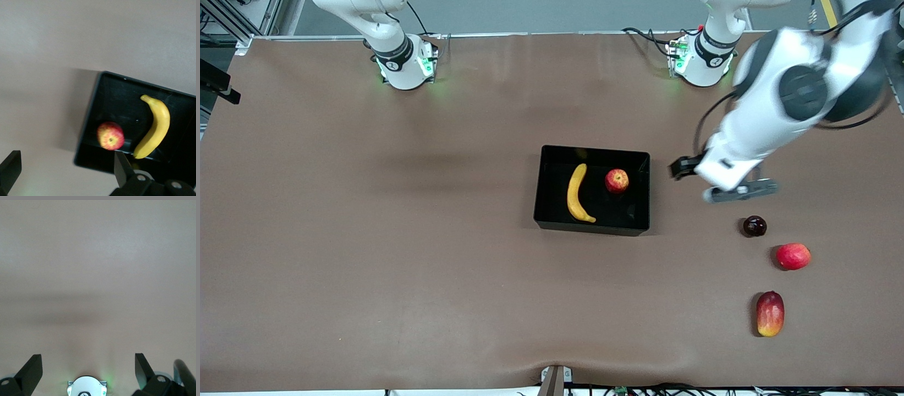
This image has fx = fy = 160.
What's the depth to the box at column 119, row 96?
=> 0.442 m
Looking at the image, does the box at column 119, row 96 sit to the right of the end effector?
=> yes
